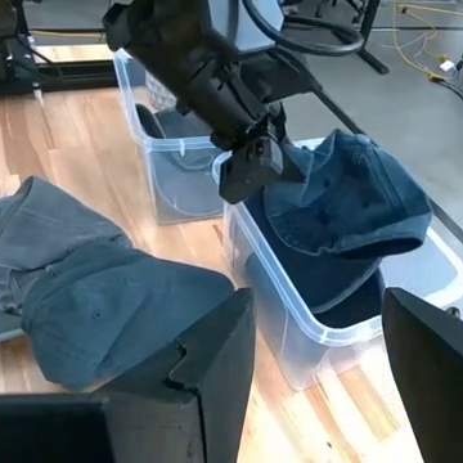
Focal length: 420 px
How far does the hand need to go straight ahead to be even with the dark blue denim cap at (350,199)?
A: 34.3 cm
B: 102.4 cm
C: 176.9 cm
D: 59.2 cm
A

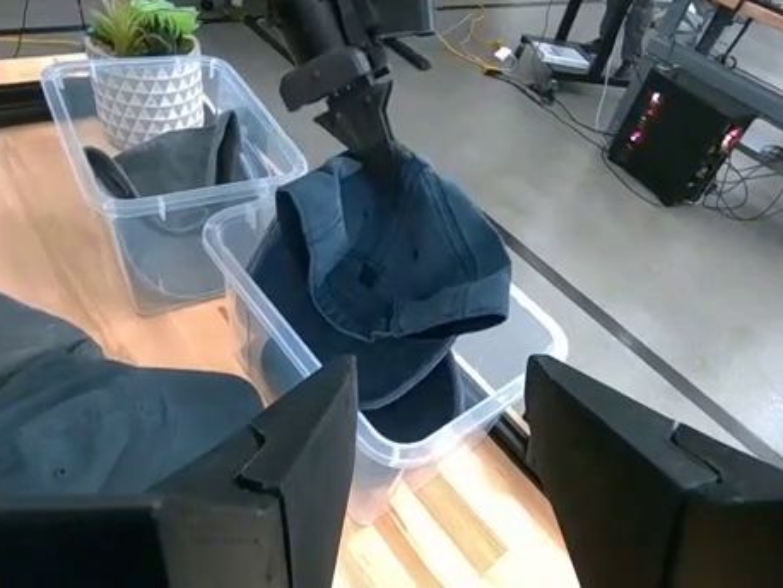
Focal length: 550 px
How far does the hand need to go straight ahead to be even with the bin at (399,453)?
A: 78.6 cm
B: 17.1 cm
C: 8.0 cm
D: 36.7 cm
B

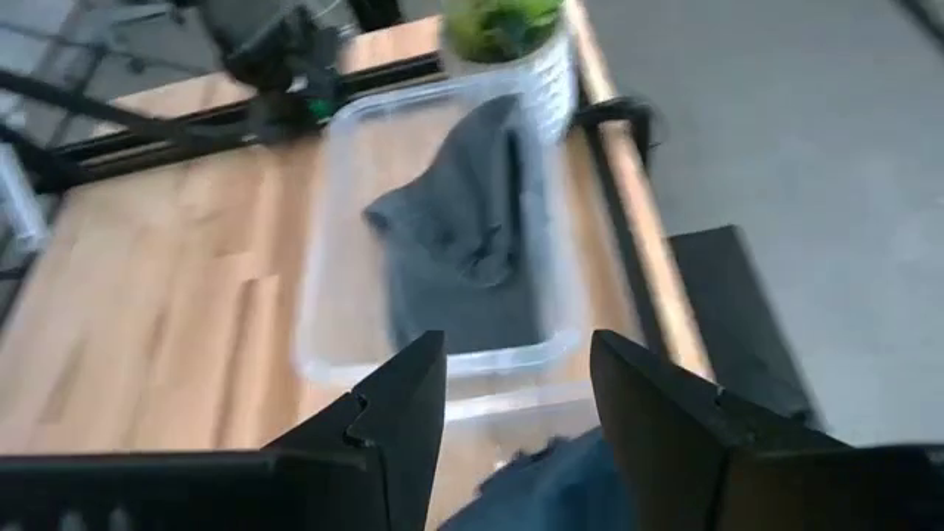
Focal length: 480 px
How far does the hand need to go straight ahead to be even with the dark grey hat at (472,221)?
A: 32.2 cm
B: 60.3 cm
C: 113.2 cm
A

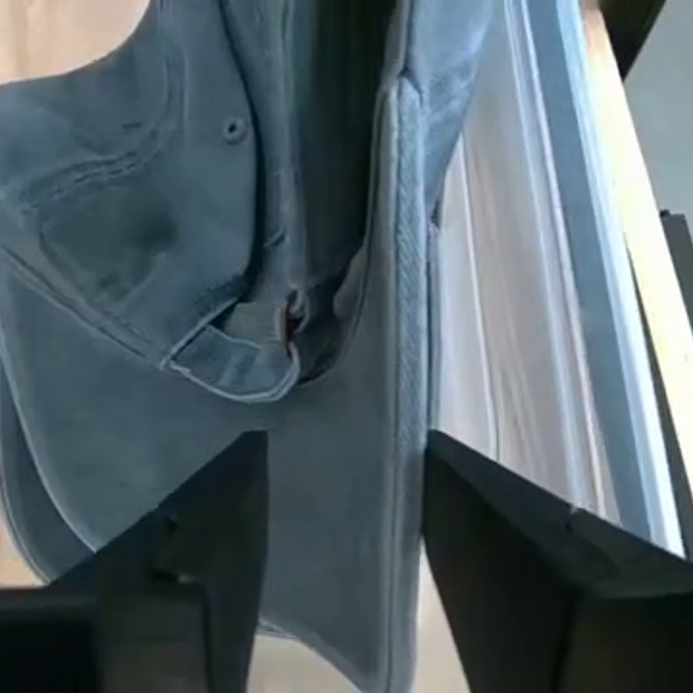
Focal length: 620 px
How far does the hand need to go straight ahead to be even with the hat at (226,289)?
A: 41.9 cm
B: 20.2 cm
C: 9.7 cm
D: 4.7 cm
D

